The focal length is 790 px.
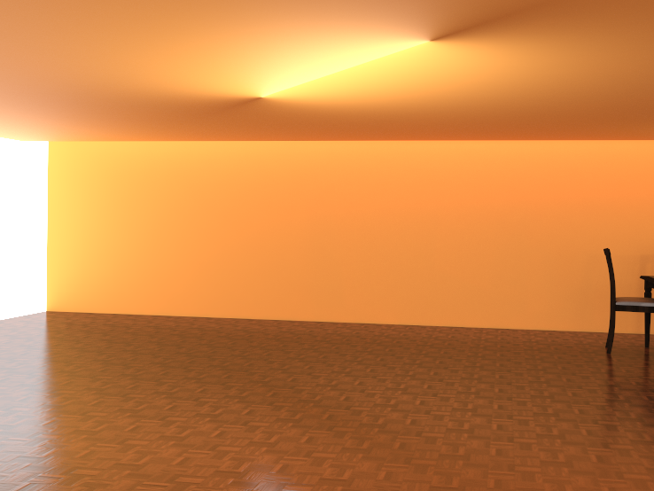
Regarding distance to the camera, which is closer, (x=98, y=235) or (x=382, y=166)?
(x=382, y=166)

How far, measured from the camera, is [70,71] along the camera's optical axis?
13.1ft

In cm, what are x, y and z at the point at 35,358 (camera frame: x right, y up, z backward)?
(-201, -78, -557)

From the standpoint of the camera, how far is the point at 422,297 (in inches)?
293

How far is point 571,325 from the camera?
715 centimetres

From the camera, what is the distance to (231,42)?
3.24 meters

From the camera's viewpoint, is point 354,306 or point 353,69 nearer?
point 353,69

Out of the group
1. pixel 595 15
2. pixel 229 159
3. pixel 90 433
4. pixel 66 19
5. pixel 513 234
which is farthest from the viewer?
pixel 229 159

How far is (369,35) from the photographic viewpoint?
3069 mm

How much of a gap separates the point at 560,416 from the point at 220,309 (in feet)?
14.8

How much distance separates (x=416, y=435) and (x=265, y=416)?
81 centimetres

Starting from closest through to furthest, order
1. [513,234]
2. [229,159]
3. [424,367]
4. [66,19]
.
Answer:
[66,19]
[424,367]
[513,234]
[229,159]

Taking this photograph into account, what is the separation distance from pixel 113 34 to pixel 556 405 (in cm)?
291

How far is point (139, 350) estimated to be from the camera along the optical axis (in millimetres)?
5924

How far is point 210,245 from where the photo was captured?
25.9 ft

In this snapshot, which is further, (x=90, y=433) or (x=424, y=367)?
(x=424, y=367)

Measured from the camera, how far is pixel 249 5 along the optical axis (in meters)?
2.68

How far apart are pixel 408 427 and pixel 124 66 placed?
2.21 metres

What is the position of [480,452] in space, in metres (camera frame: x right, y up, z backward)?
(0.66, -0.89, -3.36)

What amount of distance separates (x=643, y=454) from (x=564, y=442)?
343mm

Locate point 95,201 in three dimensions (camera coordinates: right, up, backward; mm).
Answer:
(-2367, 451, -8175)

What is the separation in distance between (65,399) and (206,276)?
143 inches

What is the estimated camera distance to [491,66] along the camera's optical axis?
359 cm
